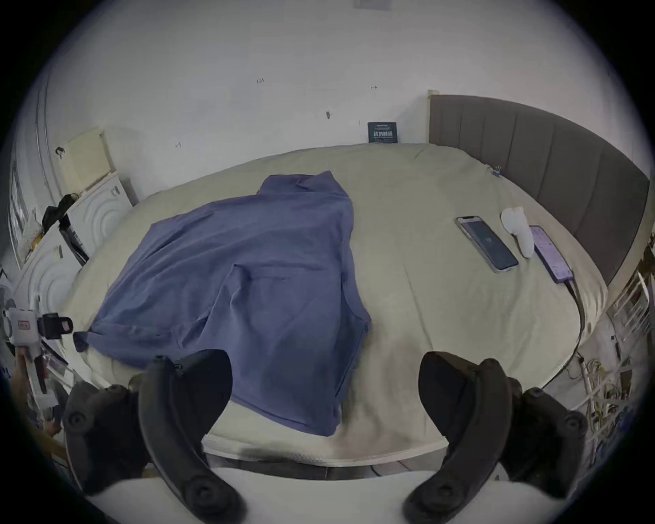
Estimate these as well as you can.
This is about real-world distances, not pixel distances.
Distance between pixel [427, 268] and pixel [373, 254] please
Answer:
Straight line: 85 mm.
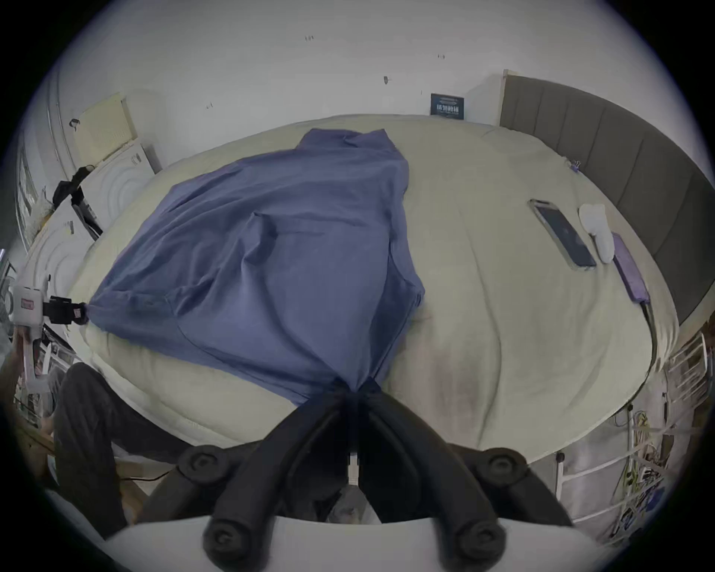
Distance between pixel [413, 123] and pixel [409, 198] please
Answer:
Straight line: 551 mm.
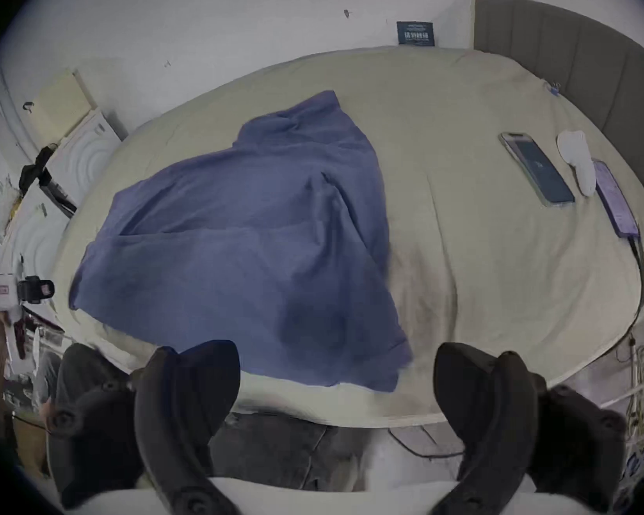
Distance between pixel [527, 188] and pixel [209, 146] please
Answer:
Straight line: 550 mm.
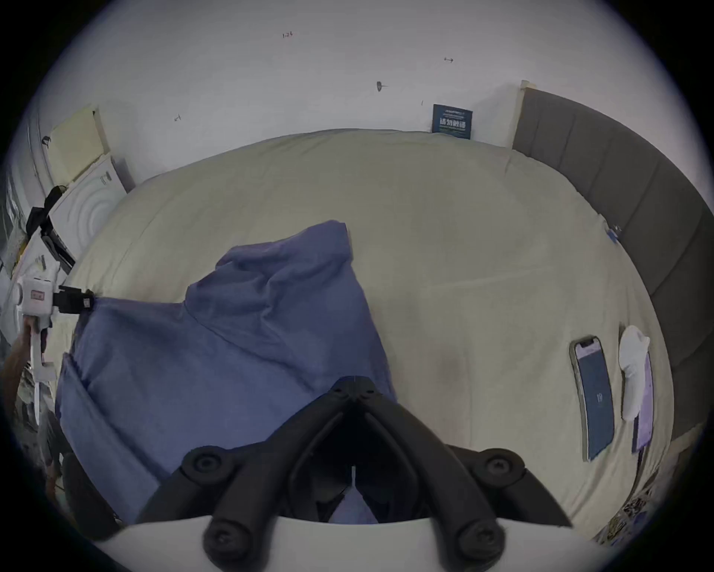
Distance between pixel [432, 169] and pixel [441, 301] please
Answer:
Straight line: 318 mm.
